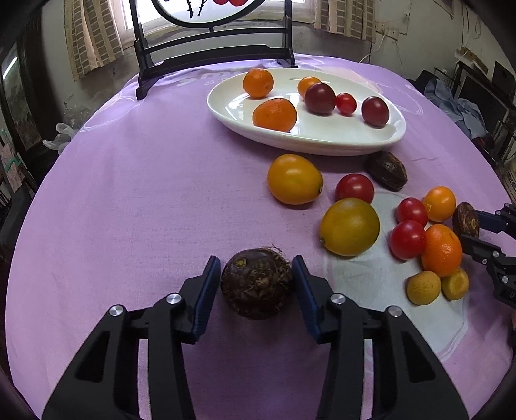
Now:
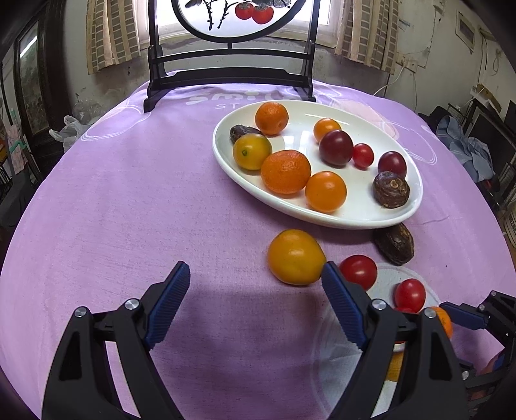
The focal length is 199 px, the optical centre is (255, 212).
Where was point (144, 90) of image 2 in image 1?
[134, 82]
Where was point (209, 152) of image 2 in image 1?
[204, 117]
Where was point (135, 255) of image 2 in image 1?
[144, 204]
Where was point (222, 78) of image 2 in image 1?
[208, 59]
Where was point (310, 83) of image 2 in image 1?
[291, 54]
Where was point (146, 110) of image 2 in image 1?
[139, 98]
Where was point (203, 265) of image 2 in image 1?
[209, 200]
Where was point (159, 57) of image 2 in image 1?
[145, 48]
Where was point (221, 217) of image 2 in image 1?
[222, 161]
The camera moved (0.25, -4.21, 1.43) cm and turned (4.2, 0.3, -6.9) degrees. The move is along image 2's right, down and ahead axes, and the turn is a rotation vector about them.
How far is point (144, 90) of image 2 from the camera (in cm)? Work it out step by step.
Same point in image 1: (134, 82)
Lens distortion: too large to triangulate
Depth ≈ 40.0 cm
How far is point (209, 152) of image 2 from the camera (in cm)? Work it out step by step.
Same point in image 1: (204, 117)
Lens distortion: too large to triangulate
Depth ≈ 22.5 cm
